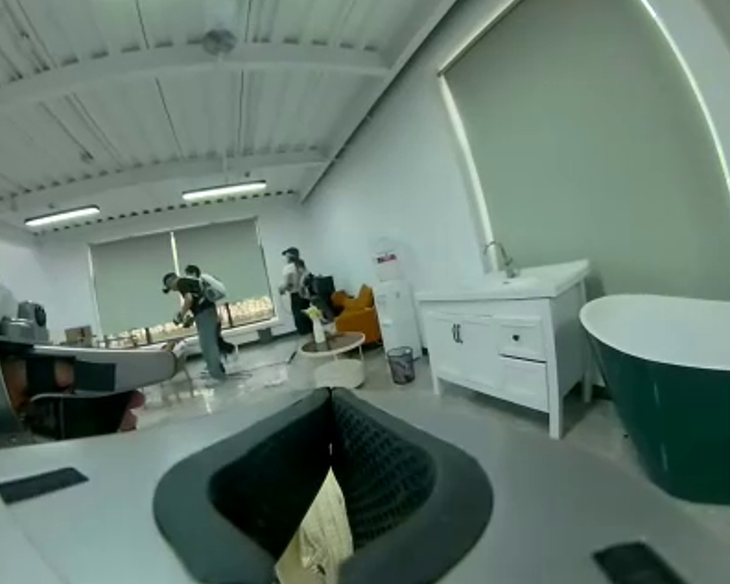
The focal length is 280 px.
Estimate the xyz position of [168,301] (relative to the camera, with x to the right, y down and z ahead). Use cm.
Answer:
(-337.3, 23.7, 415.8)

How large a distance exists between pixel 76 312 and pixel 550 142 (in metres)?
6.827

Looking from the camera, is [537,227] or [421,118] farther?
[421,118]

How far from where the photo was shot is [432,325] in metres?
1.945

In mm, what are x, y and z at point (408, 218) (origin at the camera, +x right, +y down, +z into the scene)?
(444, -734, 2732)

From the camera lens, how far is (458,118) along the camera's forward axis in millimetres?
1955

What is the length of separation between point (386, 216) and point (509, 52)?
6.504ft

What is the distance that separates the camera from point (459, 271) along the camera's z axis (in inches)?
89.99

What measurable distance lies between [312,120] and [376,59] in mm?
1190

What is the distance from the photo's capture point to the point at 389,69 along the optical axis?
1974 mm

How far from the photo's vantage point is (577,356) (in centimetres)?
132.9

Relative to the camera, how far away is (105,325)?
12.221 feet

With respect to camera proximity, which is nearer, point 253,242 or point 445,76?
point 445,76

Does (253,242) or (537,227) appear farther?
(253,242)

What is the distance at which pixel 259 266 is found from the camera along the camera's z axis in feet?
15.448

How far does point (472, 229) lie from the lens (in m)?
2.066

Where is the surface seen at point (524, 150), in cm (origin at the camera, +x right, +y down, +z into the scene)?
(108.2, -90.6, 159.6)

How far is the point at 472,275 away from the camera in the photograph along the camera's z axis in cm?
216.8

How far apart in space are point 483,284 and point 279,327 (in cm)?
388.5

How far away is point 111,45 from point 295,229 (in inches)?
159.12

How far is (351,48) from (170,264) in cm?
437.2

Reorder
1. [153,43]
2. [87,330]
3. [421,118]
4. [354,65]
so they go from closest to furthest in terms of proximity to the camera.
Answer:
[153,43], [354,65], [421,118], [87,330]

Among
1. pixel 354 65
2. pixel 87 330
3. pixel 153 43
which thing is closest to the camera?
pixel 153 43
